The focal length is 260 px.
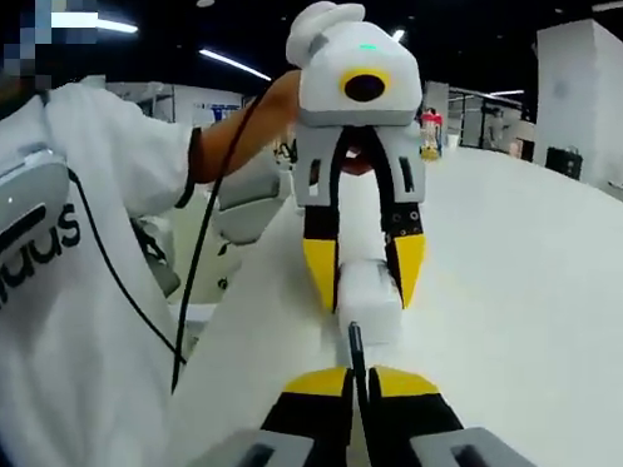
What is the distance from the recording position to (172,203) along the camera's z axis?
1.137 feet

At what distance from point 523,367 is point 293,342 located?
0.482ft

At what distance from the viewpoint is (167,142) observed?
1.018ft

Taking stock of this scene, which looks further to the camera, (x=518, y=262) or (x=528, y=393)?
(x=518, y=262)

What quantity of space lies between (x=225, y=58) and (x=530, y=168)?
5.356 m

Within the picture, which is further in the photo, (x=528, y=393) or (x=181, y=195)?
(x=181, y=195)

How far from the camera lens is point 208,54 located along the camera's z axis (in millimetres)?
3865

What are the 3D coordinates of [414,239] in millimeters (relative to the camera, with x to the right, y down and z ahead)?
(67, 4, 164)

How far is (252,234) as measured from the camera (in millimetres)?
1160

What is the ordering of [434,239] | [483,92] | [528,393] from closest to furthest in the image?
[528,393] → [434,239] → [483,92]

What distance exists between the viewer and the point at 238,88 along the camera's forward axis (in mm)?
5521

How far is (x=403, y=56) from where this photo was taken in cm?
10.5

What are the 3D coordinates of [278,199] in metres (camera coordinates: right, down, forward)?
(-0.199, -0.204, 1.588)

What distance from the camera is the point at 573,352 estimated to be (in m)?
0.098

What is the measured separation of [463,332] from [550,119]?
3552 millimetres

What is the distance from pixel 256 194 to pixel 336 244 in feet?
4.600

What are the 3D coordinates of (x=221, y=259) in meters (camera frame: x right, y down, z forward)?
(-0.588, 0.159, 1.639)

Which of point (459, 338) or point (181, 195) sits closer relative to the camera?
point (459, 338)

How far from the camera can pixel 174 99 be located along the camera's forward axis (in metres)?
4.380

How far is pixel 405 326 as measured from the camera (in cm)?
16.0

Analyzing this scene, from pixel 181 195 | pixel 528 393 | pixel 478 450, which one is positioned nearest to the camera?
pixel 478 450

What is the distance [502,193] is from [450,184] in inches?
4.82

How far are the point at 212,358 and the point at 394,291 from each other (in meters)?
0.122
